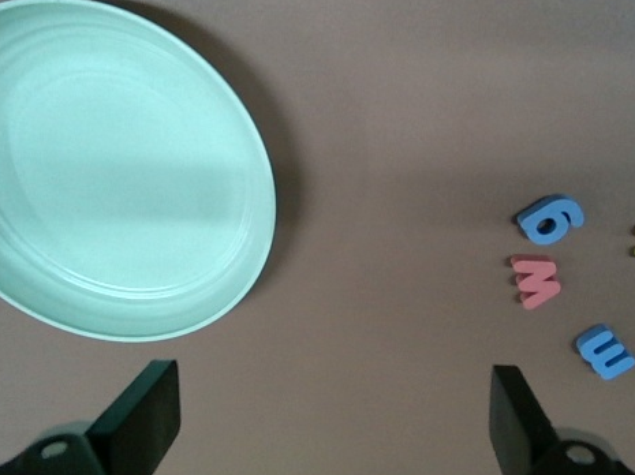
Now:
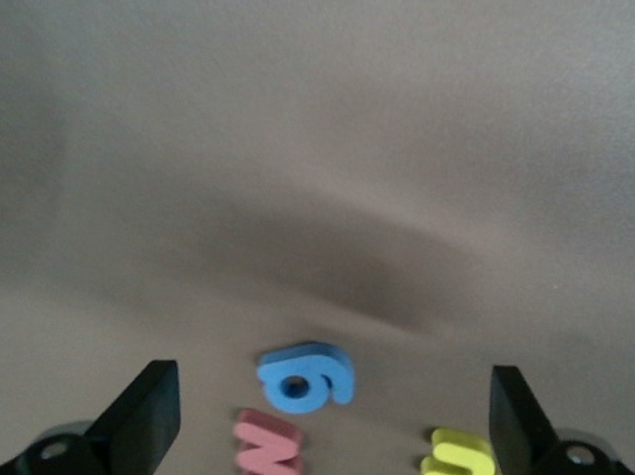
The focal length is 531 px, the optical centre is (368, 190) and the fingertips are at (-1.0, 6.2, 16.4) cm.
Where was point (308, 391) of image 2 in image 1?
[555, 226]
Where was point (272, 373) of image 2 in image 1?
[529, 223]
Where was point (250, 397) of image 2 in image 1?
[518, 244]
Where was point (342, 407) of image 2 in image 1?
[579, 229]
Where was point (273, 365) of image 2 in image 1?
[529, 217]
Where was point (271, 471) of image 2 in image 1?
[542, 287]
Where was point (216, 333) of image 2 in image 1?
[485, 212]
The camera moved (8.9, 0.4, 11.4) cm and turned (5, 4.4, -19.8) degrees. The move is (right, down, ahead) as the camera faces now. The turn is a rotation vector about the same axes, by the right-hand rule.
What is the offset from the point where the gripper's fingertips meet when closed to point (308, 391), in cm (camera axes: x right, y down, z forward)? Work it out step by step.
Match in image 1: (555, 226)
Lens distortion: small
With the camera's turn undone = (555, 226) rotated by (-5, -4.4, 19.8) degrees = (483, 325)
Shift in x = 483 - 308 = 175 px
Pixels from centre = 483 - 368 = 115 px
Depth = (focal length * move right - pixels from centre * move ahead) / shift = (531 * 8.9 - 115 * 11.4) / 175 = (4725.9 - 1311) / 175 = 3414.9 / 175 = 19.5 cm
Right of the camera = (x - centre x) * depth / focal length = (308 - 368) * 19.5 / 531 = -2.2 cm
Down from the camera = (y - centre y) * depth / focal length = (391 - 190) * 19.5 / 531 = 7.4 cm
From the fingertips = (right, down, depth) - fingertips = (-2.2, 7.4, 19.5) - (-1.0, 6.2, 16.4) = (-1.2, 1.2, 3.1) cm
Would the fingertips close on that exact spot? no
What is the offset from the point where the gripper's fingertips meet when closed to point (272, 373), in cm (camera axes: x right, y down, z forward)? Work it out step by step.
Match in image 1: (529, 223)
Lens distortion: small
With the camera's turn undone = (529, 223) rotated by (-5, -4.4, 19.8) degrees = (460, 314)
Shift in x = 460 - 272 = 188 px
Pixels from centre = 460 - 368 = 92 px
Depth = (focal length * move right - pixels from centre * move ahead) / shift = (531 * 8.9 - 92 * 11.4) / 188 = (4725.9 - 1048.8) / 188 = 3677.1 / 188 = 19.6 cm
Right of the camera = (x - centre x) * depth / focal length = (272 - 368) * 19.6 / 531 = -3.5 cm
Down from the camera = (y - centre y) * depth / focal length = (373 - 190) * 19.6 / 531 = 6.8 cm
From the fingertips = (right, down, depth) - fingertips = (-3.5, 6.8, 19.6) - (-1.0, 6.2, 16.4) = (-2.5, 0.6, 3.2) cm
Would the fingertips close on that exact spot? no
